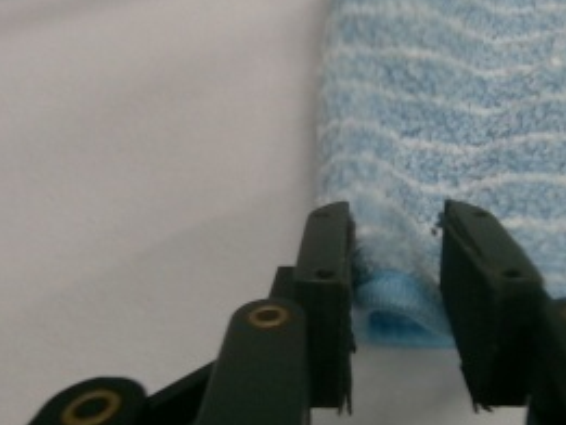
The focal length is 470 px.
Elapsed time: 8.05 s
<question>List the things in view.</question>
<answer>Gripper fingers, striped cloth, pale surface</answer>
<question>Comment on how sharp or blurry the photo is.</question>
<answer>The photo is rather soft and grainy, with little fine detail.</answer>
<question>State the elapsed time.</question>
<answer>8.05 s</answer>
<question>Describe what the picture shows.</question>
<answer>A black two-fingered gripper is positioned around the corner of a light blue, white-striped fuzzy cloth lying on a plain pale surface.</answer>
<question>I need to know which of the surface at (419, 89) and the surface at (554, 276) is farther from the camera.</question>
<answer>surface at (419, 89)</answer>
